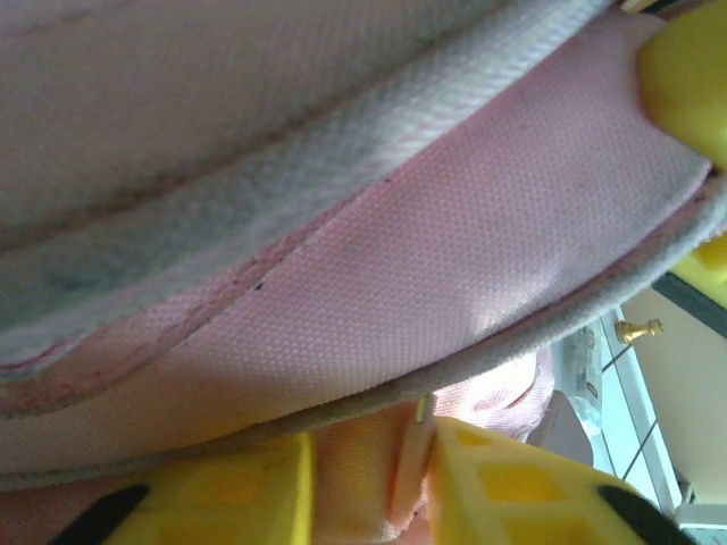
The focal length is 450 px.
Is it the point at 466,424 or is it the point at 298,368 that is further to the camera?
the point at 466,424

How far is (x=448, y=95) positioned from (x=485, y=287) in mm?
26

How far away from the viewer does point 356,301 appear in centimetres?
6.1

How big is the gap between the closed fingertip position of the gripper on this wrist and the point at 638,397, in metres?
0.576

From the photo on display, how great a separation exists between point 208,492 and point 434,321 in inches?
1.58

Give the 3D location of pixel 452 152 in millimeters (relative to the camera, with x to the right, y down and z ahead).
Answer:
(12, -16, 61)

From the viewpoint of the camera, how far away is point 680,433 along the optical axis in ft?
1.982

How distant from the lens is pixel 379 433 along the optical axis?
0.257 ft

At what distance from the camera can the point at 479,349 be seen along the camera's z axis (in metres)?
0.066

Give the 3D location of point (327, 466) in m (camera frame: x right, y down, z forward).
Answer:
(-0.006, 0.033, 0.078)

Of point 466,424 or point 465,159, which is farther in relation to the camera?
point 466,424

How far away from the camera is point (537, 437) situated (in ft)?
0.967

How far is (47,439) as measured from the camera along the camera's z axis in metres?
0.061

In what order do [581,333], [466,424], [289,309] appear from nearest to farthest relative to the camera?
1. [289,309]
2. [466,424]
3. [581,333]

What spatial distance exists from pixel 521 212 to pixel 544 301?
0.014 m

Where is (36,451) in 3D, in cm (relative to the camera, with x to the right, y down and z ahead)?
(-4.5, 2.5, 6.2)

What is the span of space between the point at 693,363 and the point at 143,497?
0.711m

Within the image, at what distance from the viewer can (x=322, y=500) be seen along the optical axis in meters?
0.077

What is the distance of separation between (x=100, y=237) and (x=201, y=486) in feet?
0.126

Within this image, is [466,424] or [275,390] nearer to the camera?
[275,390]

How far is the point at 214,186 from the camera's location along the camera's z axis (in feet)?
0.167

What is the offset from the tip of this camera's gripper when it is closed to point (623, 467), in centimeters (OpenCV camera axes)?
(26.4, 16.1, 35.8)

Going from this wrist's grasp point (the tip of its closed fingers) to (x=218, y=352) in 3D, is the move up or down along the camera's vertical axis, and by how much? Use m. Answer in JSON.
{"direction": "up", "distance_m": 0.024}

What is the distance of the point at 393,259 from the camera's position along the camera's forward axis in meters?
0.061

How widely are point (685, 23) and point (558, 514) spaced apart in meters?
0.070

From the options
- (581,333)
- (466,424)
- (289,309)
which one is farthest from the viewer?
(581,333)

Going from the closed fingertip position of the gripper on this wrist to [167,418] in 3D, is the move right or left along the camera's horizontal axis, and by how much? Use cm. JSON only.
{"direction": "left", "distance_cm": 2.9}
